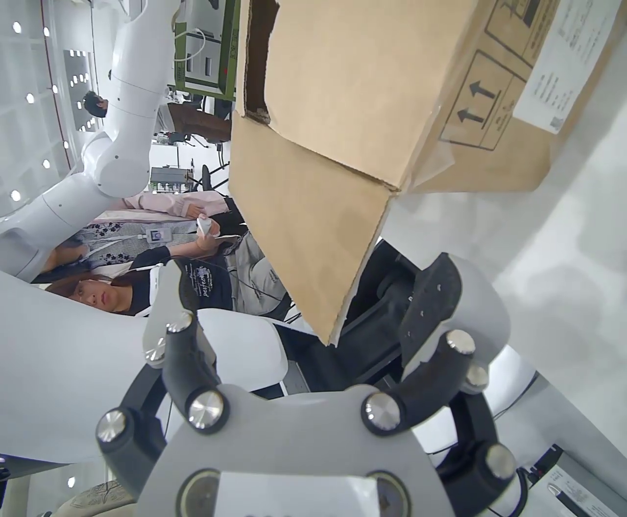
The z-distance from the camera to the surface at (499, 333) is 7.0 centimeters.
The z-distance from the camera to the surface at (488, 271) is 21.5 centimeters.
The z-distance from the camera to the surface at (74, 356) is 28.7 centimeters.
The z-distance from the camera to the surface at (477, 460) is 5.4 centimeters.
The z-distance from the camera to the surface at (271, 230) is 23.3 centimeters.
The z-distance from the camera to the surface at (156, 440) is 6.6 centimeters.
